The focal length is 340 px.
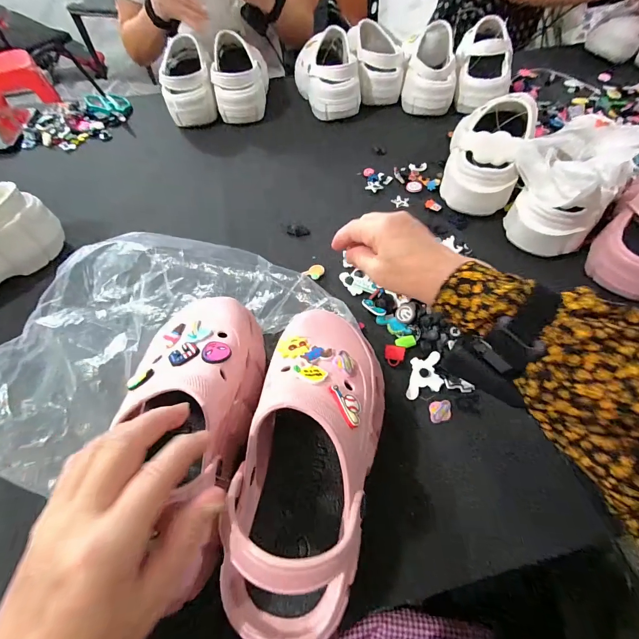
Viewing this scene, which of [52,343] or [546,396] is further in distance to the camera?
[52,343]

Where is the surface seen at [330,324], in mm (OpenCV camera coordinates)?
(10, 5, 328)

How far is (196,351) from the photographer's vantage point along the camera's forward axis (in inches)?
11.53

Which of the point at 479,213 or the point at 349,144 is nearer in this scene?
the point at 479,213

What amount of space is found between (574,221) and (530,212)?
0.163 ft

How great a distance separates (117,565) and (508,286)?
0.929 ft

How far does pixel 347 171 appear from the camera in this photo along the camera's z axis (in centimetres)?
60.1

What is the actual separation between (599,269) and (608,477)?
1.010ft

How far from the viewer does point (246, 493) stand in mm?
243

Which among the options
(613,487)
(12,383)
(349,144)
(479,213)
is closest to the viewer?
(613,487)

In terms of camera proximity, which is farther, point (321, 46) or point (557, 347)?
point (321, 46)

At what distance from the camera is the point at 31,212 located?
44.7cm

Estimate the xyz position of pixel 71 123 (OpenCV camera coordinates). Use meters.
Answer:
(-0.501, -0.397, 0.681)

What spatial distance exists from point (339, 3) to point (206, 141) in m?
1.289

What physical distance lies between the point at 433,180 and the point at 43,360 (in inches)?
22.98

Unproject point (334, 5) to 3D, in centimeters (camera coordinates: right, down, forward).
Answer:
(6.3, -132.7, 142.2)

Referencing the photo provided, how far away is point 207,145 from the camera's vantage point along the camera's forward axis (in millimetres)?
665

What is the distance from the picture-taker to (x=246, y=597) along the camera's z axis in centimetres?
22.2

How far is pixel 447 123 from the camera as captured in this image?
0.673 metres

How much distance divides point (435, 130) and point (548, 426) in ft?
1.996

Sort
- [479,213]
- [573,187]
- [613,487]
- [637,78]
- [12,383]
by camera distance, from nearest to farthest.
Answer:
[613,487] → [12,383] → [573,187] → [479,213] → [637,78]

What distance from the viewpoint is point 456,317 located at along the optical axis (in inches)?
10.69

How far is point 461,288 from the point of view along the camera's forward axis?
261 millimetres
